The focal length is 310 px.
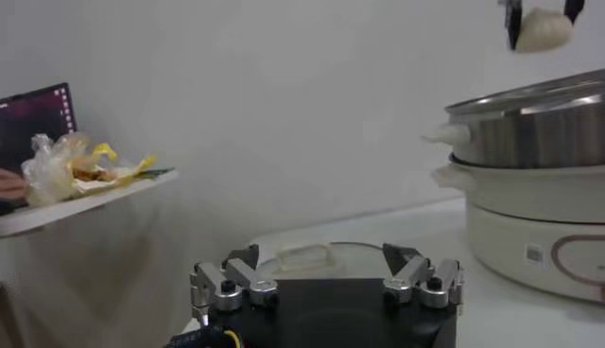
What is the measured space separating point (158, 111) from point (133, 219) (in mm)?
315

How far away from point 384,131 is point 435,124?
112mm

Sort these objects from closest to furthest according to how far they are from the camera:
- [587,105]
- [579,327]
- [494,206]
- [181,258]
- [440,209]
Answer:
[587,105], [579,327], [494,206], [440,209], [181,258]

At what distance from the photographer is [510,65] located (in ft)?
2.11

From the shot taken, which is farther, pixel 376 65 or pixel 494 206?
pixel 376 65

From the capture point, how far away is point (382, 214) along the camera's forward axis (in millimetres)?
730

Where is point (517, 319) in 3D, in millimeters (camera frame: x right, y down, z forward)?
(221, 148, 320)

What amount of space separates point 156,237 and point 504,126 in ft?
2.79

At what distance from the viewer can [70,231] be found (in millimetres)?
901

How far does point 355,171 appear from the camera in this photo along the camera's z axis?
0.74 meters

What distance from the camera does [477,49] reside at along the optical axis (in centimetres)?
64.6

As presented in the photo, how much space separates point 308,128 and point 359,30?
238 millimetres

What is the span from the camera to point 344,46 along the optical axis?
0.68 metres

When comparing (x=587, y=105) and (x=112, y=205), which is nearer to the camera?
(x=587, y=105)

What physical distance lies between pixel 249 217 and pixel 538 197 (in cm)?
62.6

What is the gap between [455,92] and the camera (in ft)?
2.19

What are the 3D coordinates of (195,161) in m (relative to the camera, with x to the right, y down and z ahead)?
(-0.282, -0.040, 0.792)

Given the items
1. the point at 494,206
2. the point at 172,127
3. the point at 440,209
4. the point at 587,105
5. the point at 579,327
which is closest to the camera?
the point at 587,105

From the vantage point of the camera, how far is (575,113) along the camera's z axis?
0.909ft

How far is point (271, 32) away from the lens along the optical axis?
2.289ft

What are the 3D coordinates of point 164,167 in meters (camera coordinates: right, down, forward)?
(-0.366, -0.024, 0.806)

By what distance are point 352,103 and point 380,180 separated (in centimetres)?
19.0

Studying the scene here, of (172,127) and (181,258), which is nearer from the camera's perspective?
(172,127)
